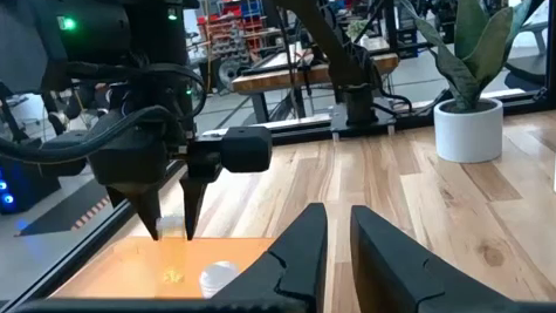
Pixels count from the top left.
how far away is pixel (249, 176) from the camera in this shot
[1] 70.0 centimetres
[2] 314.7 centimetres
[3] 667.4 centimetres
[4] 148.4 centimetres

[1] 70.0 centimetres

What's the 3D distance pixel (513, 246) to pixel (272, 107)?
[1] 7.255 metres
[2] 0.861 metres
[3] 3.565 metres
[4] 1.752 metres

[4] 1.752 metres

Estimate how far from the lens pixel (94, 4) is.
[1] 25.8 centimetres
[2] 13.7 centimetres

[1] 25.8 centimetres

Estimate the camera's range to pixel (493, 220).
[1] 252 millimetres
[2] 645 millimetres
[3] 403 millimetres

[3] 403 millimetres

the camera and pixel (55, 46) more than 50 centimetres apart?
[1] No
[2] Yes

[1] No

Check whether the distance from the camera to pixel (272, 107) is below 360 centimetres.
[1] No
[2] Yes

[2] Yes

